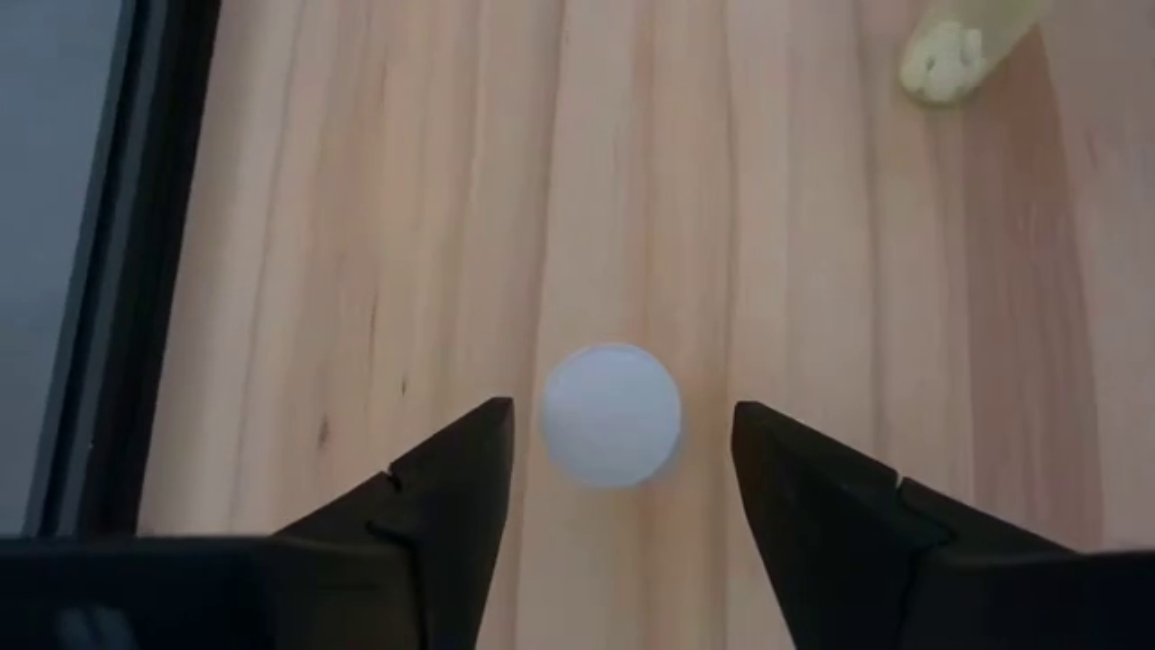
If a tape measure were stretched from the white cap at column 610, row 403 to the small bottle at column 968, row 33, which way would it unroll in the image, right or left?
right
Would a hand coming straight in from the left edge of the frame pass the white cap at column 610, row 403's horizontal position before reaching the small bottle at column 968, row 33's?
yes
